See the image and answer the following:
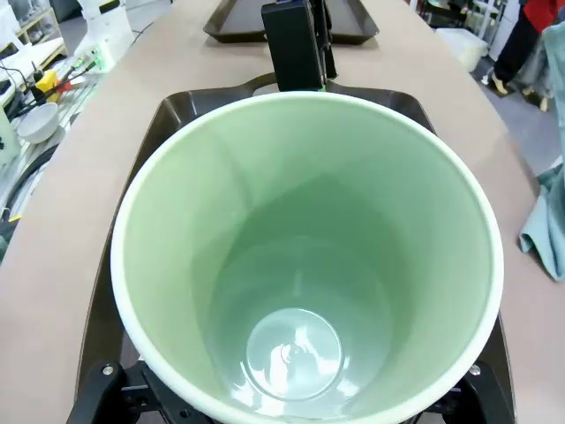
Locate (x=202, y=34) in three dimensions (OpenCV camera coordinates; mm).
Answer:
(-148, -324, 487)

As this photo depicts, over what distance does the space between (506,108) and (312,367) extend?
8.390ft

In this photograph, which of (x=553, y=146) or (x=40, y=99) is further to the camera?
(x=553, y=146)

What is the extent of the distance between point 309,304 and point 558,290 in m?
0.24

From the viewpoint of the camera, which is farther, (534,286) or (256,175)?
(534,286)

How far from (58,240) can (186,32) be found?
44.3cm

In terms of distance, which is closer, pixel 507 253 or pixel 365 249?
pixel 365 249

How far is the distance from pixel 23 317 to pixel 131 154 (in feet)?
0.66

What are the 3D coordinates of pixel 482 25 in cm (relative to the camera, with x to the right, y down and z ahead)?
(186.4, -184.8, 224.0)

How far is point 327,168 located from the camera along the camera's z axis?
128mm

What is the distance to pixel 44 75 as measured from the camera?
0.60 meters

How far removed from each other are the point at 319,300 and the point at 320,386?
0.156 feet

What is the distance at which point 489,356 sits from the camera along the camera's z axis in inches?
6.90

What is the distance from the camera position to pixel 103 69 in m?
0.68

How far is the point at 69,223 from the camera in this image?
0.863 feet

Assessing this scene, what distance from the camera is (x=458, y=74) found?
16.27 inches

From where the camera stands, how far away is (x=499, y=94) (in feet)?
6.58

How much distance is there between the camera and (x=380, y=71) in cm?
40.0

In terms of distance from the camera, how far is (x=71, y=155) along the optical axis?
319 millimetres

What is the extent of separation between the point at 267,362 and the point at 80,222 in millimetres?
225

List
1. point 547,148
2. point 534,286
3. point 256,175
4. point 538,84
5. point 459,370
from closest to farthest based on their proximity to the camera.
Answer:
1. point 459,370
2. point 256,175
3. point 534,286
4. point 547,148
5. point 538,84

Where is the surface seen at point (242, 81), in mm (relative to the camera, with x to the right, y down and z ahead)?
(-57, -177, 384)

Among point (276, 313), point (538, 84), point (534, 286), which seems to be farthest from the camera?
point (538, 84)
